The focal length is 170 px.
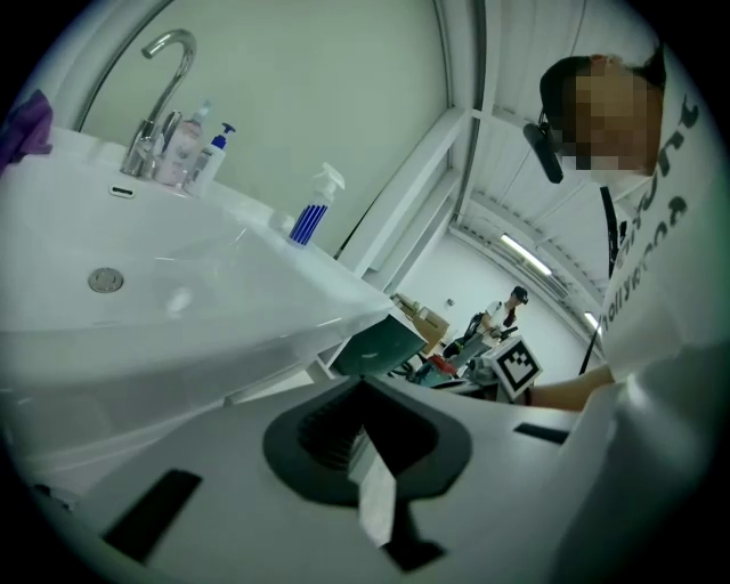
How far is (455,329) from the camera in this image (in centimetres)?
378.6

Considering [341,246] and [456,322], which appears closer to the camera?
[341,246]

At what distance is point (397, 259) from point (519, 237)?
244.2 cm

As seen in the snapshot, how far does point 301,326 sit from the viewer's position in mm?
129

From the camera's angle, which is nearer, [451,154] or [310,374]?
[310,374]

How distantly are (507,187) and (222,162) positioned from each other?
315.8 centimetres

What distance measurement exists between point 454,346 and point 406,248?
1382 millimetres

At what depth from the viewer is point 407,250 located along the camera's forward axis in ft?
7.208

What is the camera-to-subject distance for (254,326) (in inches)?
3.89

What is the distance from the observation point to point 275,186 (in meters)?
0.643

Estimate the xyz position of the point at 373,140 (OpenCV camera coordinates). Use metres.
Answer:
(0.069, -0.938, 0.855)

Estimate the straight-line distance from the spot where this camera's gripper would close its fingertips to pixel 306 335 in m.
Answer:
0.062

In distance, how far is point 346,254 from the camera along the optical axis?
1404 millimetres

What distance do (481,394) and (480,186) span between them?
10.811 feet

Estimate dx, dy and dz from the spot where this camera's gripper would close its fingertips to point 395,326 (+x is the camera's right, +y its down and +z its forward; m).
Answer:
(0.165, 0.125, 0.778)

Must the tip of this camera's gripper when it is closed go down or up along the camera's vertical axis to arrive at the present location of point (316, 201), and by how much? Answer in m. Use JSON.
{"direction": "up", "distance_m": 0.309}

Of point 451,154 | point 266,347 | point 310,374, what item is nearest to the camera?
point 266,347

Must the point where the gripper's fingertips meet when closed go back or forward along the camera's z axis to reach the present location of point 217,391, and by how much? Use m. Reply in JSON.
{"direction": "back", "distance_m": 0.036}

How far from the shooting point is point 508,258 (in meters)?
3.117

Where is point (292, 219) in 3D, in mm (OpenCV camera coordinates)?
(-264, -279, 597)

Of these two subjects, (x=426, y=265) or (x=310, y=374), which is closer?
(x=310, y=374)

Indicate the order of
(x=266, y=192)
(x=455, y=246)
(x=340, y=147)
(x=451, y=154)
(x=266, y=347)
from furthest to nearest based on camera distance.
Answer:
(x=455, y=246)
(x=451, y=154)
(x=340, y=147)
(x=266, y=192)
(x=266, y=347)

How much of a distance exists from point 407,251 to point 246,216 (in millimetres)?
2025

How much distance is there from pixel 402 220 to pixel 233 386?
2.127 metres

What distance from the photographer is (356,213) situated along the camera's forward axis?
4.102ft

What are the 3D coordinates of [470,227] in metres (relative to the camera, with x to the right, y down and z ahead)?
(2.512, -1.523, 3.475)

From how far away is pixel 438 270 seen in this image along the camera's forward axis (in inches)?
151.01
